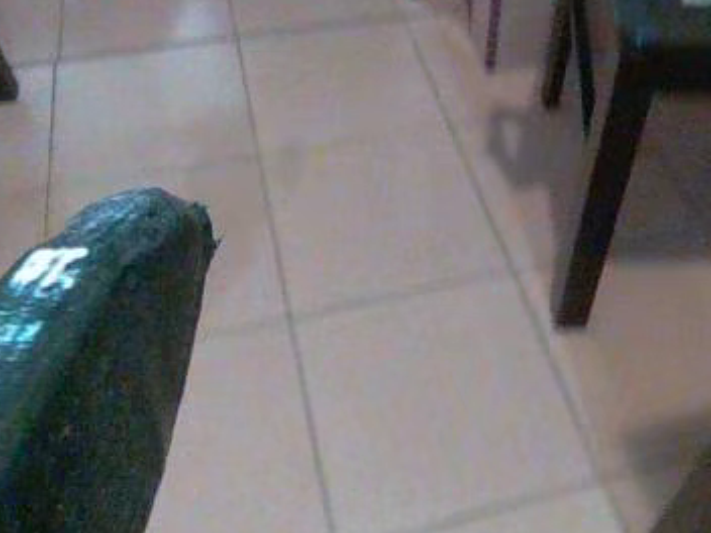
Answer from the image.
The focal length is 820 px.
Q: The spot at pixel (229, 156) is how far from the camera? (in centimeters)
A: 109.8 cm
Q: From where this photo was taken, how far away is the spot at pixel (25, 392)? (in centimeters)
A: 6.6 cm
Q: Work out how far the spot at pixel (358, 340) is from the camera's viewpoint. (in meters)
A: 0.925 m
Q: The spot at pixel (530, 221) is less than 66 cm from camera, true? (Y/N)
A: N
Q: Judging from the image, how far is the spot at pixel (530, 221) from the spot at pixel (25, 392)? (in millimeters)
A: 974 mm
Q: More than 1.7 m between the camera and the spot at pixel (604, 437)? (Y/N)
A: N
